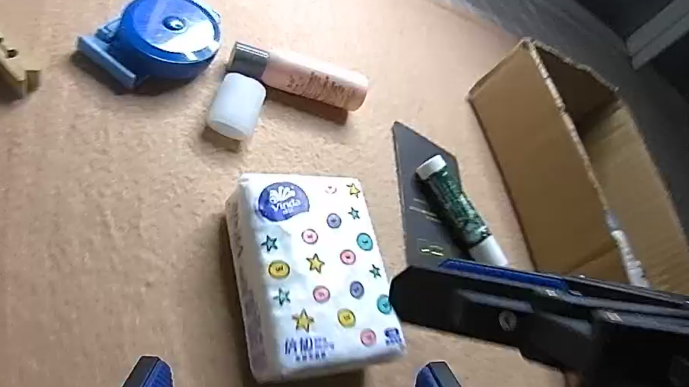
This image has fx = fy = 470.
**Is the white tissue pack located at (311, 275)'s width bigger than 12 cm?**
no

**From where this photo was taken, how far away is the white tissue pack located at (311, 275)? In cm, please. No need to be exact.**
About 17 cm from the camera.

